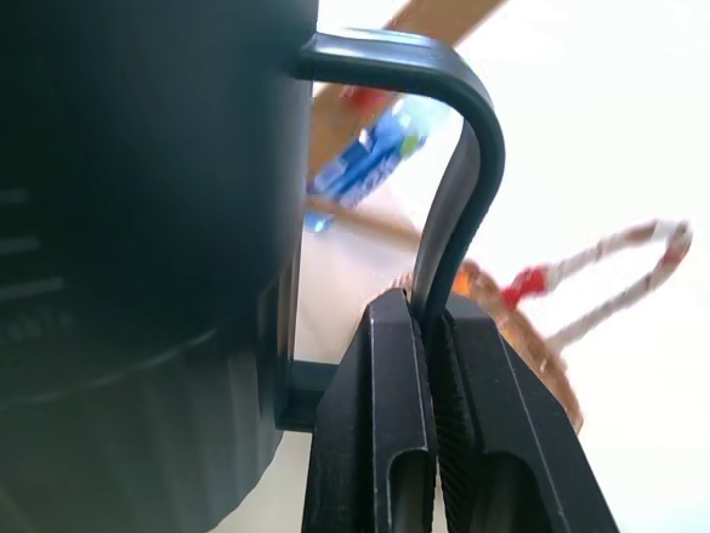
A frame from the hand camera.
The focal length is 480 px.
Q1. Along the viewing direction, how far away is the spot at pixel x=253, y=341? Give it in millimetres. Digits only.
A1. 83

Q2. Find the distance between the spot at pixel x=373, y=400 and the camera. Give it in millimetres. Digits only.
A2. 63

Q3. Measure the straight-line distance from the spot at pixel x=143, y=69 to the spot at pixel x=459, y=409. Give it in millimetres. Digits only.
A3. 56

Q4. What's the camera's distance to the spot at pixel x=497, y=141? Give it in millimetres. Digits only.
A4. 64

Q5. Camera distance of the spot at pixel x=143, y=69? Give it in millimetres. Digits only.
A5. 49

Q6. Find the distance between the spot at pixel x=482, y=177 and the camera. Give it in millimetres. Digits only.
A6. 66

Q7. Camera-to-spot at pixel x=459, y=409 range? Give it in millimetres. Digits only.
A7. 65

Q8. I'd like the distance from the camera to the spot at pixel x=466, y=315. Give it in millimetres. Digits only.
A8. 78

